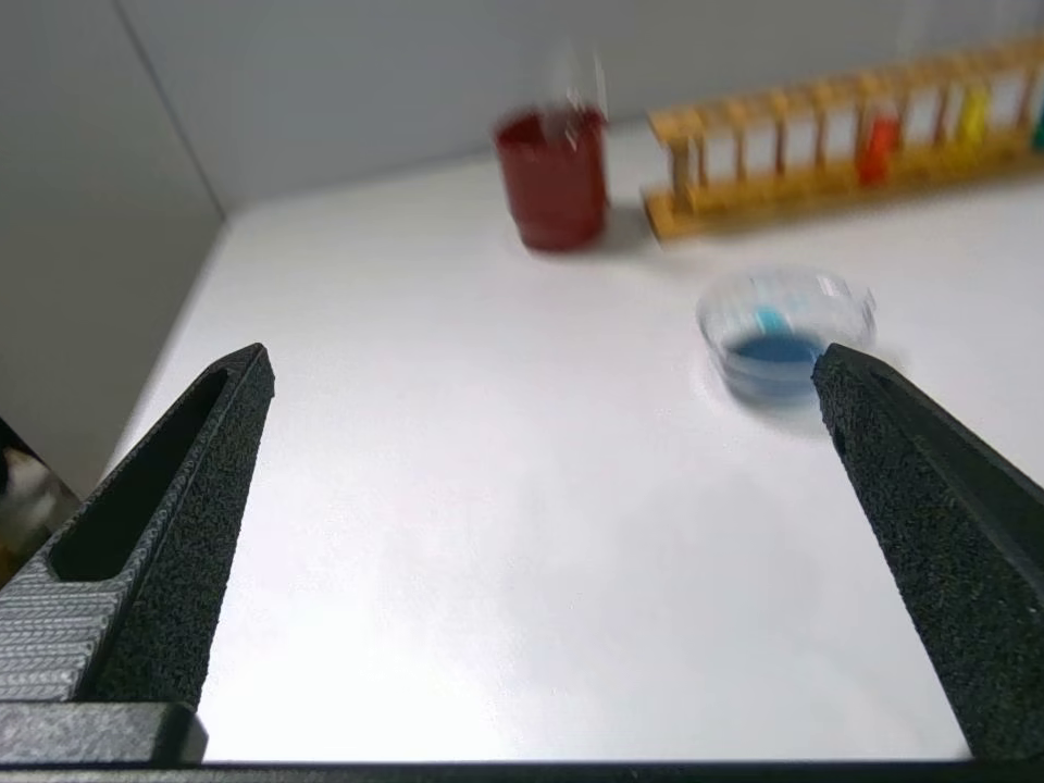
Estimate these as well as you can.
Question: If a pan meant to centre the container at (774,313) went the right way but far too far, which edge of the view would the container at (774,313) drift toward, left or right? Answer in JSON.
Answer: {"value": "left"}

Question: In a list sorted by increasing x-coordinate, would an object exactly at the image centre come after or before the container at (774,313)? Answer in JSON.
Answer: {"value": "before"}

